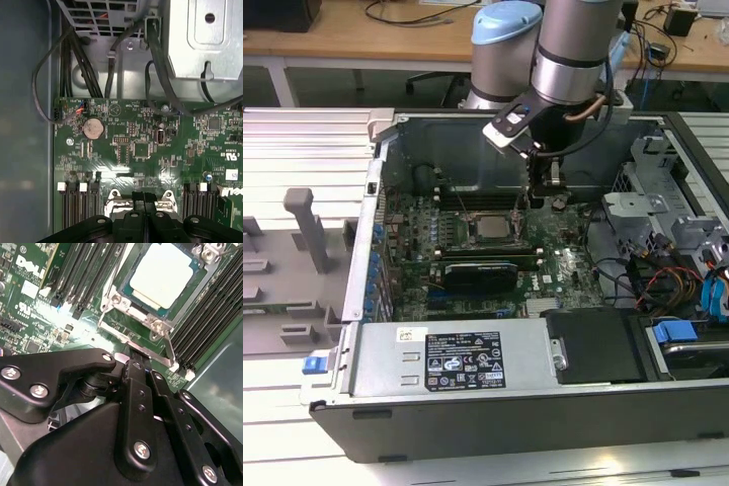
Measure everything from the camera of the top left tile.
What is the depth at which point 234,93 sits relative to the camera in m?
0.214

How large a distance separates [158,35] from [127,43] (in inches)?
3.22

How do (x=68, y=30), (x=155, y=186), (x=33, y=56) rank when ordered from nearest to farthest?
(x=33, y=56) < (x=68, y=30) < (x=155, y=186)

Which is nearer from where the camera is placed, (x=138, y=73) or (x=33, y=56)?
(x=33, y=56)

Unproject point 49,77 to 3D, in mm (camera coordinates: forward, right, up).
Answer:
(196, -69, 42)

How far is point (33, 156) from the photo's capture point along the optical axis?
166 mm

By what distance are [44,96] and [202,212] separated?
7.74 inches

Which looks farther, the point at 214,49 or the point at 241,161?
the point at 241,161

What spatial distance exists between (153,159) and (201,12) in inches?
5.42

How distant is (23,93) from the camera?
148mm

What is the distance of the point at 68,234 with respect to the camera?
3.71 inches

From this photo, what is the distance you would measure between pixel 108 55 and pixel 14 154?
0.131 m

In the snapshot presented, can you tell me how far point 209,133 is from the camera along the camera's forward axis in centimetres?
20.3

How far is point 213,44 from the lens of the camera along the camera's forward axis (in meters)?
0.118

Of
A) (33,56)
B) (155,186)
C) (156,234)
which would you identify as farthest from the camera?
(155,186)

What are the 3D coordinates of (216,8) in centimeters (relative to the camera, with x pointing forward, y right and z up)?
(11.6, 5.7, 6.7)

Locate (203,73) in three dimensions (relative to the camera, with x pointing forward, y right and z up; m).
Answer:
(0.119, 0.050, 0.029)

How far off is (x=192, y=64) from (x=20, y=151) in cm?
13.1

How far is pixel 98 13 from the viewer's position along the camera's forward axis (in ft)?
0.519

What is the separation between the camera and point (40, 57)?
174mm

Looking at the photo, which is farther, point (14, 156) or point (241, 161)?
point (241, 161)

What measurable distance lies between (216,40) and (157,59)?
0.037 metres

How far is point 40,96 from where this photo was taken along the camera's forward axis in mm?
177
